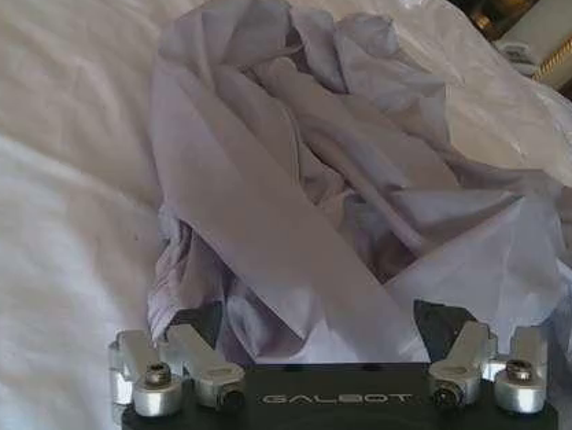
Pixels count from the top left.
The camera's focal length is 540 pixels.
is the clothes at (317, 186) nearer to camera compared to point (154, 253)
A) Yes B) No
B
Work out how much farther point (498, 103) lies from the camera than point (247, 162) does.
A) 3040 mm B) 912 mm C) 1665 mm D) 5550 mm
B
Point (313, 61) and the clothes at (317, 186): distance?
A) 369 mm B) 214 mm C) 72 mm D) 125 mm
B
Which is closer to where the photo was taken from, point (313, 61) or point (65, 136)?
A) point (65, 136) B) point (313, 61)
A
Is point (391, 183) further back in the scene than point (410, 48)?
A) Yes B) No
B
